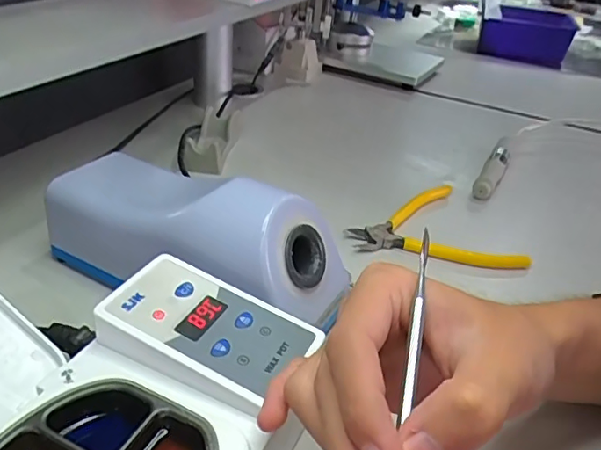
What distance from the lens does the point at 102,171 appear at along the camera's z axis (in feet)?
1.273

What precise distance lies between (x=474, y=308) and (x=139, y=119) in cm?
52.3

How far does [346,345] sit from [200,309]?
11.9 centimetres

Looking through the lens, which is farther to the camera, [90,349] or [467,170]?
[467,170]

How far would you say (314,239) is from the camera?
34.0 cm

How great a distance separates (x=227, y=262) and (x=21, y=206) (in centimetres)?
24.0

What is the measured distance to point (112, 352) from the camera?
26.8 centimetres

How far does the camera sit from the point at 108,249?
14.26 inches

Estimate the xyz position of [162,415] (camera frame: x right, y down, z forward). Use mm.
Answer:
(-62, 86, 239)

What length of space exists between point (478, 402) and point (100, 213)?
280 mm

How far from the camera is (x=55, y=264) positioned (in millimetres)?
400

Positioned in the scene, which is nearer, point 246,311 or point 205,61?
point 246,311

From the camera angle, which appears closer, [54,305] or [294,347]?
[294,347]

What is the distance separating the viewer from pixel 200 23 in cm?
64.9

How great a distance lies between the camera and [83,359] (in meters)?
0.263

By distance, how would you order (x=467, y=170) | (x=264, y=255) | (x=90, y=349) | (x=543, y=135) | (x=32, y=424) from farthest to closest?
1. (x=543, y=135)
2. (x=467, y=170)
3. (x=264, y=255)
4. (x=90, y=349)
5. (x=32, y=424)

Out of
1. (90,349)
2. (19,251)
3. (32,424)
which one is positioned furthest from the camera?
(19,251)

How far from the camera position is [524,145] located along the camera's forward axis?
2.149ft

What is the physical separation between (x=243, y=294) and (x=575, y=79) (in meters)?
1.147

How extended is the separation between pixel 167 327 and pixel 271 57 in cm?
66.0

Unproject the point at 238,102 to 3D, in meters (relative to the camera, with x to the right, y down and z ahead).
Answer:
(-0.089, -0.176, 0.762)

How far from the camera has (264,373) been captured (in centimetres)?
25.4

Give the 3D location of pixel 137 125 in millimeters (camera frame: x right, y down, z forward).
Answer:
(-191, -117, 622)
